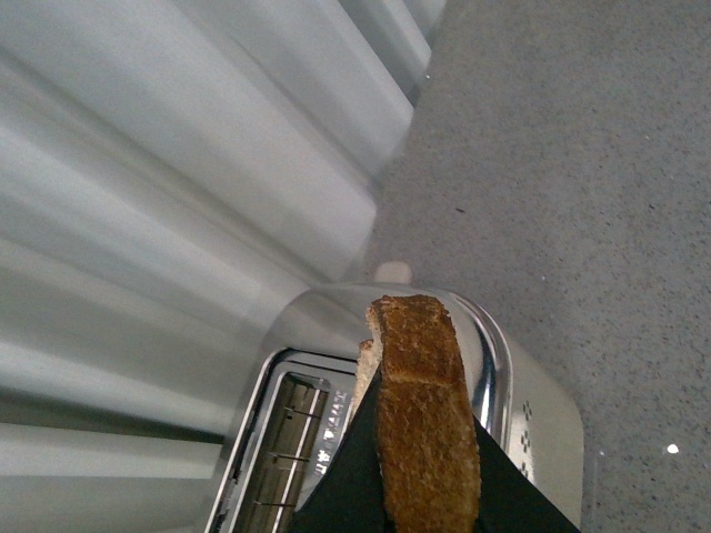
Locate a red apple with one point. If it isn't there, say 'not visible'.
not visible
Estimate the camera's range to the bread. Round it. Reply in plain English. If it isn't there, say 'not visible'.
7 cm, roughly.
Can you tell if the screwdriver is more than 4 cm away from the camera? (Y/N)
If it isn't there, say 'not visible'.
not visible
